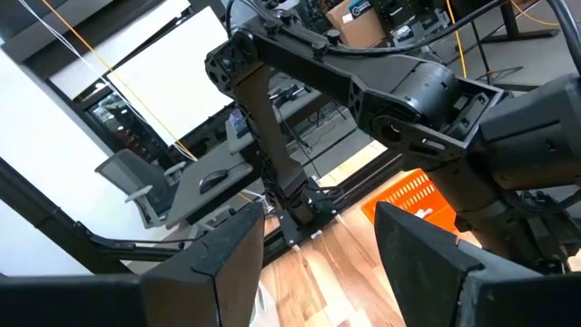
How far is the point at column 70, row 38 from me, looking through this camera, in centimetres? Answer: I'd say 283.7 cm.
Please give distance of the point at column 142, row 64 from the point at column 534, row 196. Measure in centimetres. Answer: Somewhere around 319.2 cm.
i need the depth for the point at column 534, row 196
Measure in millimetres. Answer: It's roughly 228 mm from the lens.
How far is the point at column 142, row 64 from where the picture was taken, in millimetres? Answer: 2781 mm.
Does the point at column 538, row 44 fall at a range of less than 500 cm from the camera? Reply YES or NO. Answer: YES.
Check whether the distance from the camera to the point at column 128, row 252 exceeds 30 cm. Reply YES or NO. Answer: YES.
